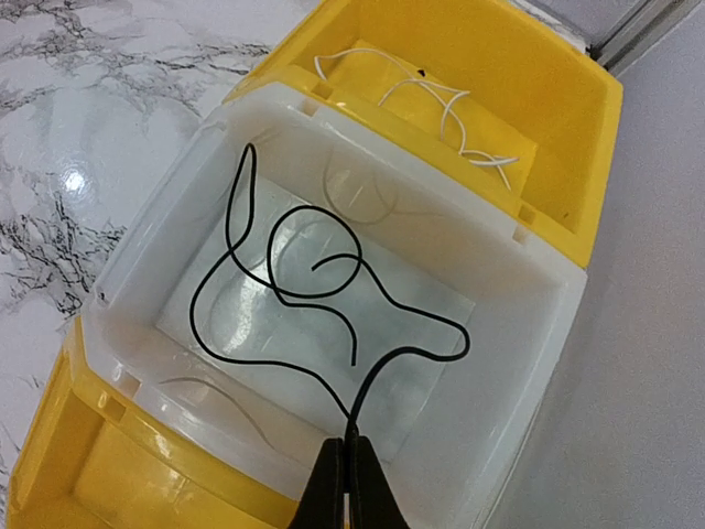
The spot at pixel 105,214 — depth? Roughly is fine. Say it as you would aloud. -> Nineteen centimetres
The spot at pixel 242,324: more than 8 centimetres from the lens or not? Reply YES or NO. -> YES
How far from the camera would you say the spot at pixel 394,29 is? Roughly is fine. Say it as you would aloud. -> Twenty centimetres
